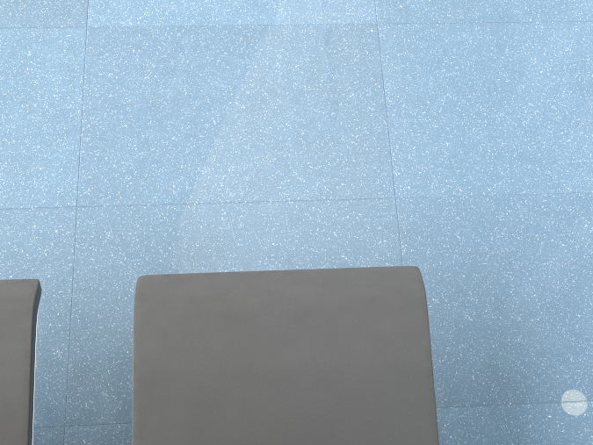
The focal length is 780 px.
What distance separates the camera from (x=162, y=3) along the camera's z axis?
2.01 m

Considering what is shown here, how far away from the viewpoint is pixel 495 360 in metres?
1.70

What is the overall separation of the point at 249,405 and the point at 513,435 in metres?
0.68

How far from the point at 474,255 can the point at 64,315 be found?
0.93m

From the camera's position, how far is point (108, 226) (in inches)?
70.1

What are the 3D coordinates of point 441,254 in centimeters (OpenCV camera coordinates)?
(33, 7, 179)

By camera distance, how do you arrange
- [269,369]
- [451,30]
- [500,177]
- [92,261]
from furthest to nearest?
[451,30]
[500,177]
[92,261]
[269,369]

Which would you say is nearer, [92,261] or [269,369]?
[269,369]

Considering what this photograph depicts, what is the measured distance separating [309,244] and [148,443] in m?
0.68

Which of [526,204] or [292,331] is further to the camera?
[526,204]

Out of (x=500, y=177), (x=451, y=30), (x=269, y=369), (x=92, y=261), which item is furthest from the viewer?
(x=451, y=30)

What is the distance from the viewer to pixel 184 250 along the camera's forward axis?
1.76m

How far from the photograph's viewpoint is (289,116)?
1906 mm

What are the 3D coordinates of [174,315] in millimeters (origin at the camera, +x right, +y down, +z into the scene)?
(-201, 154, 1287)

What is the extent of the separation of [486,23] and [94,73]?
1.01 metres

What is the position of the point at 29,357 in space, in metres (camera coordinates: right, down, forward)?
(-0.43, 0.22, 1.26)

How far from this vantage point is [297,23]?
2.01m

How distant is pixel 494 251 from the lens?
180 centimetres

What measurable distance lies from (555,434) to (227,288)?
82 cm

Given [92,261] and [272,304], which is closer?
[272,304]

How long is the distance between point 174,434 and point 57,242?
2.26 ft

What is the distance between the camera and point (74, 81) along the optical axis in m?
1.92

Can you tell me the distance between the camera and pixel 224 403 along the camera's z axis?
126 cm
